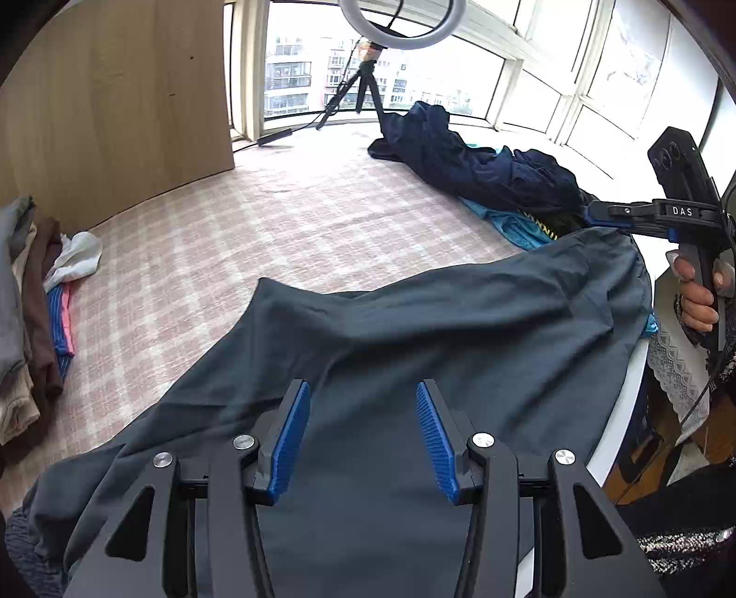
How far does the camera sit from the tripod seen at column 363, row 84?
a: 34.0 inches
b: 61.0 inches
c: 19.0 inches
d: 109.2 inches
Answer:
c: 19.0 inches
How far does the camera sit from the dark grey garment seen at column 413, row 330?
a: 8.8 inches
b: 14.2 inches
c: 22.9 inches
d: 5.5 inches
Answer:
a: 8.8 inches
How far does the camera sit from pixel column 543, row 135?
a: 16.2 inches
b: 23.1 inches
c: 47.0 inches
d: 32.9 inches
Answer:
c: 47.0 inches
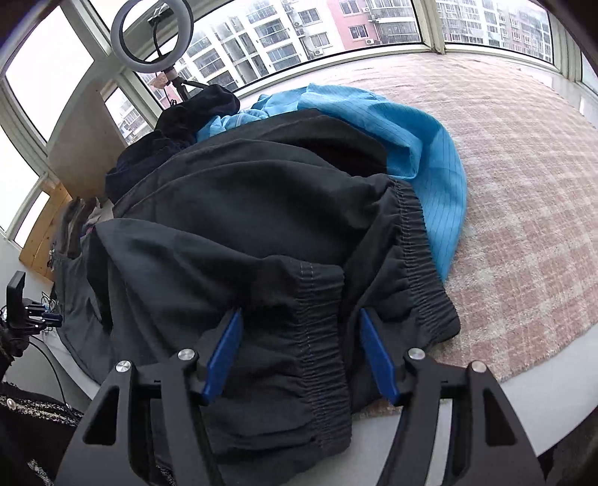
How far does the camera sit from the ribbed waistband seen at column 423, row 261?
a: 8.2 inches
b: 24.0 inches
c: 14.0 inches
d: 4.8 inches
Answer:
d: 4.8 inches
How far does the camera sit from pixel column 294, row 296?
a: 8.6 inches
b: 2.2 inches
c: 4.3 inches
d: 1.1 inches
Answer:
c: 4.3 inches
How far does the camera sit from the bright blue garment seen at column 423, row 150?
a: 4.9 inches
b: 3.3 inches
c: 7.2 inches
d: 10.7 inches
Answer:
c: 7.2 inches
